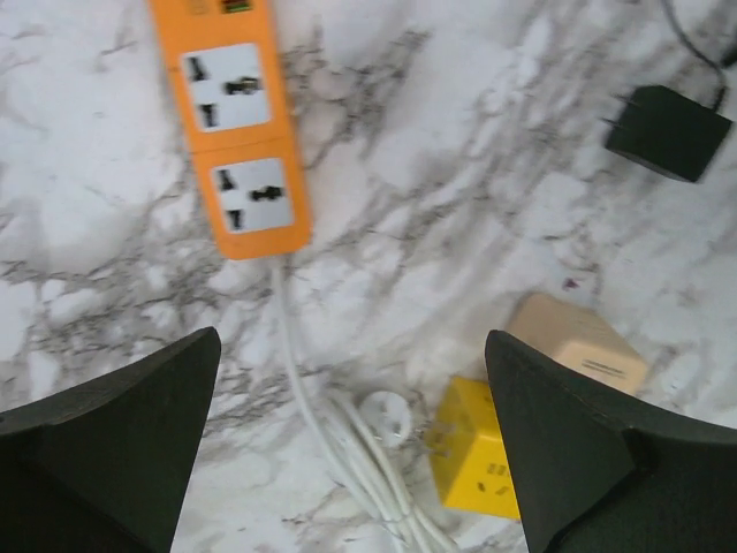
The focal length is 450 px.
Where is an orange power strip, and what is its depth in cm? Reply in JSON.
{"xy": [219, 43], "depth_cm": 19.6}
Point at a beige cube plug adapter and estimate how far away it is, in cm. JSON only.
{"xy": [569, 333], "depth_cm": 23.6}
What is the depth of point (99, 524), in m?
0.08
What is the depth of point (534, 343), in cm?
25.2
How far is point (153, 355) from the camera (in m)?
0.12
